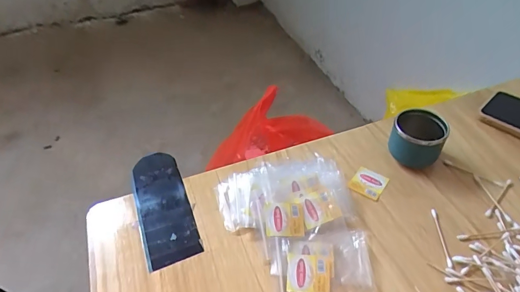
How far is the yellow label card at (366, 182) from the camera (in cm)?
46.7
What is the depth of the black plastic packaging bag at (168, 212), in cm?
45.1
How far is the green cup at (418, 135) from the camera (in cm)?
48.0
